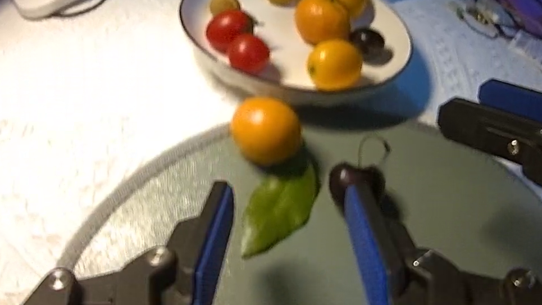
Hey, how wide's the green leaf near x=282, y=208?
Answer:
Approx. 3.0 centimeters
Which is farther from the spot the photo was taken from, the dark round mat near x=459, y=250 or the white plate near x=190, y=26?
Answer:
The white plate
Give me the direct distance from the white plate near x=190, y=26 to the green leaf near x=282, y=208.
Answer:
Approx. 14.0 centimeters
